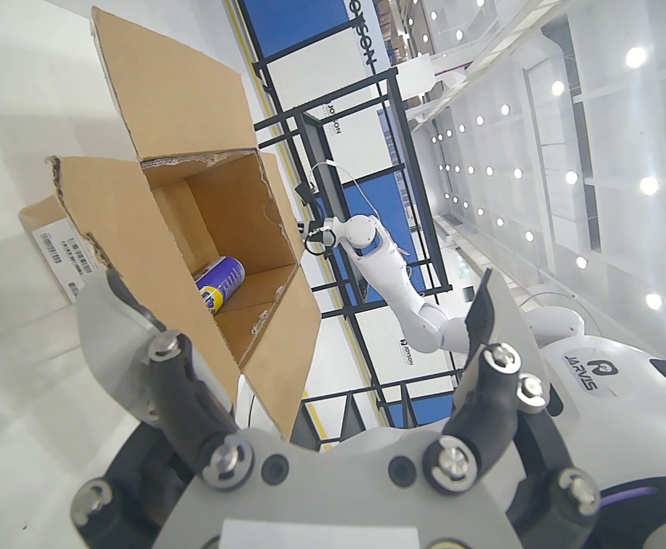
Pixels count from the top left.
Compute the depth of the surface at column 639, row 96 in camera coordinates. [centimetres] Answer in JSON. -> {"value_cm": 309.5}
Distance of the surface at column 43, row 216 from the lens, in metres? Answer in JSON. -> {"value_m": 0.285}
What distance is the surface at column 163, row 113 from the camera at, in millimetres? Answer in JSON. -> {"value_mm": 285}
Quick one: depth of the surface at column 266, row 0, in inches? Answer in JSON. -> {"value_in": 102.9}
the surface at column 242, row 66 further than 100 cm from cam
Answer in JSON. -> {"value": true}
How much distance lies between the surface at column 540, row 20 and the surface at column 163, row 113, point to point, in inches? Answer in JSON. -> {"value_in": 221.6}
